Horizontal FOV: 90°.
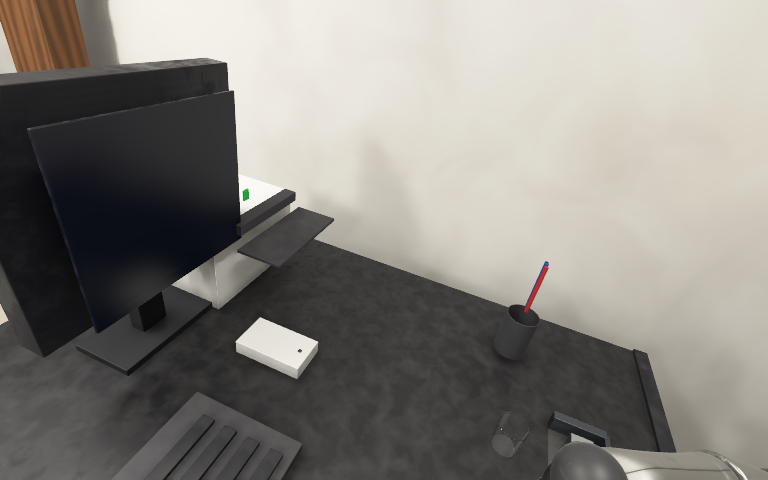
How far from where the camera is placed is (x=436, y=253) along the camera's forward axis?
1.67 meters

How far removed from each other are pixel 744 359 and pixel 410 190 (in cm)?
137.6

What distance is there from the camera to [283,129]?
65.51 inches

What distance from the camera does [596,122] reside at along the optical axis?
4.048ft

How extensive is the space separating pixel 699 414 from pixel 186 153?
81.01 inches

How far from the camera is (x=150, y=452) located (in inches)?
28.95

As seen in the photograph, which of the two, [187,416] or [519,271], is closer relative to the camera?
[187,416]

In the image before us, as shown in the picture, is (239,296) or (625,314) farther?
(625,314)

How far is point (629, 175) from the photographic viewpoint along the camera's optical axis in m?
1.27

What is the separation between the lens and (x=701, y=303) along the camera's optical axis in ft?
4.49

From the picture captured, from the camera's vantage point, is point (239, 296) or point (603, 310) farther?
point (603, 310)

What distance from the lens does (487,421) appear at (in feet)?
3.04

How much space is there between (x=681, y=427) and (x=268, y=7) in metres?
2.38

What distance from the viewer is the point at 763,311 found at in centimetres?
130.7

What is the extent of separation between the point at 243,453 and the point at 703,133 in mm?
1485

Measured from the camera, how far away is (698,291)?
4.440 feet

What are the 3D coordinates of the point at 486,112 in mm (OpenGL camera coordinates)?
(357, 444, -1339)

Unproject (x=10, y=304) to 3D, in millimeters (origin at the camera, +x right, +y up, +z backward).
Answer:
(-619, -107, -637)

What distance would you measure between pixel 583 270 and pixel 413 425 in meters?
0.96

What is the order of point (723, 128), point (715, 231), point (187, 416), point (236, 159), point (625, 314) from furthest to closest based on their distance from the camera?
point (625, 314)
point (715, 231)
point (723, 128)
point (236, 159)
point (187, 416)

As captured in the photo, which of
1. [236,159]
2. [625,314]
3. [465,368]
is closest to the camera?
[236,159]

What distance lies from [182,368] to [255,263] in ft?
1.24

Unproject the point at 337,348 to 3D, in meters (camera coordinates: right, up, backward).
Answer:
(-0.126, -0.295, -1.045)
